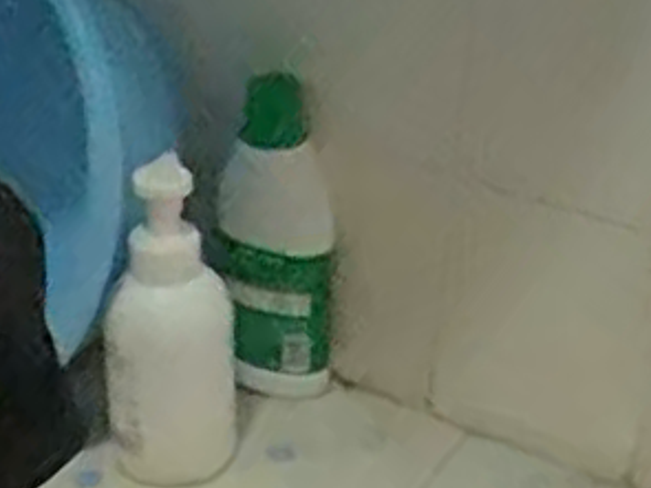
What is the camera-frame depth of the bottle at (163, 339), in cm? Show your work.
Opposite edges: (160, 154), (177, 486)
True size across the line of sight ≈ 22.4 cm
Apparent size = √((177 − 160)² + (486 − 154)²) = 332 px
Focal length ≈ 1270 px
Depth = focal length × true size ÷ apparent size = 1270 × 22.4 ÷ 332 = 85.7 cm
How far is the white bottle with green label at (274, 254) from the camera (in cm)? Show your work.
Opposite edges: (274, 70), (274, 395)
True size across the line of sight ≈ 23.6 cm
Apparent size = 395 − 70 = 325 px
Depth = focal length × true size ÷ apparent size = 1270 × 23.6 ÷ 325 = 92.2 cm
